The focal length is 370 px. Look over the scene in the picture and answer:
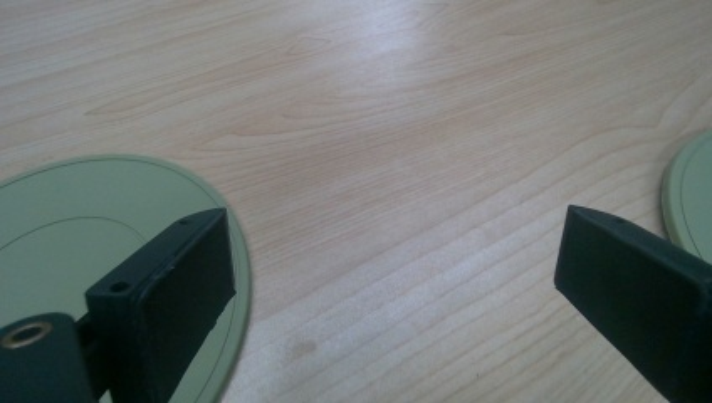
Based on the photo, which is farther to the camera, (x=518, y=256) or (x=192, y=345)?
(x=518, y=256)

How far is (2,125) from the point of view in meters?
0.206

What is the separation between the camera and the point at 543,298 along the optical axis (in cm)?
16.1

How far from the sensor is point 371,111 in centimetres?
21.6

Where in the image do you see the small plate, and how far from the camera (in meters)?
(76, 227), 0.168 meters

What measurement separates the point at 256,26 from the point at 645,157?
0.851ft

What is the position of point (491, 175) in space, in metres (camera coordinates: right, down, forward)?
(0.072, -0.014, 0.194)

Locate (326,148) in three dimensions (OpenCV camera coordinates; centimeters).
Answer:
(-1.6, -2.9, 20.1)

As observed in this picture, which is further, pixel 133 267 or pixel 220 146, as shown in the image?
pixel 220 146

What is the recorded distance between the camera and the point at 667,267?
0.214 ft

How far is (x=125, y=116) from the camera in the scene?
21.1cm

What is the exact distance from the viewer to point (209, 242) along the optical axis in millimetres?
82

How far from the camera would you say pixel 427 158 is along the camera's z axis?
7.83 inches

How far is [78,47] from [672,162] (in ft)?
1.207

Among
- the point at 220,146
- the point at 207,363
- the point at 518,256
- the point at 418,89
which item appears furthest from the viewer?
the point at 418,89

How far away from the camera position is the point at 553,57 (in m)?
0.245

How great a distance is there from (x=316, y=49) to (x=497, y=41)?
0.414 feet
